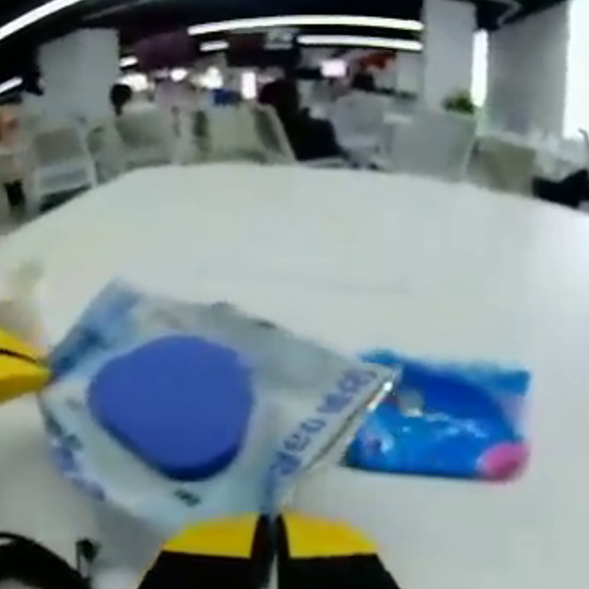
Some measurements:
To stop the blue lid from being pushed sideways into the small blue packet at 449,421, which side of the blue lid should a stopper go on, left or right, as the camera sees it? right
For someone standing across from the camera and looking straight back at it, is the blue lid to the right or left of the small blue packet at 449,421? right
